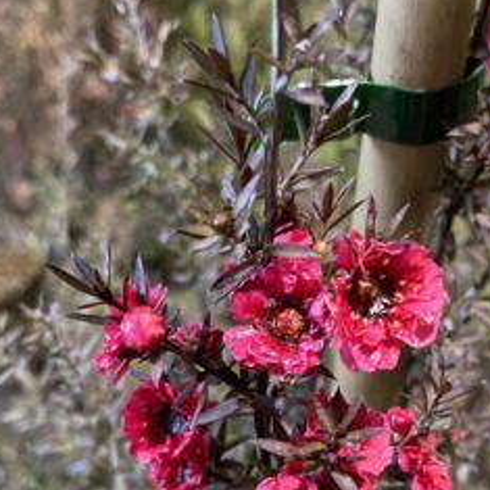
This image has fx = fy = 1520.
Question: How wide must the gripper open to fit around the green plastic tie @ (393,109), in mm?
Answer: 10 mm

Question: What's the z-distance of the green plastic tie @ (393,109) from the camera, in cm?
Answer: 25.8 cm

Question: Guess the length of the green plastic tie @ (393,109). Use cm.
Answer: 3.3 cm

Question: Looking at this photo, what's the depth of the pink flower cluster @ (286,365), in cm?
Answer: 22.2 cm

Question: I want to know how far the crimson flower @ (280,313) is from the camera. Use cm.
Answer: 22.9 cm

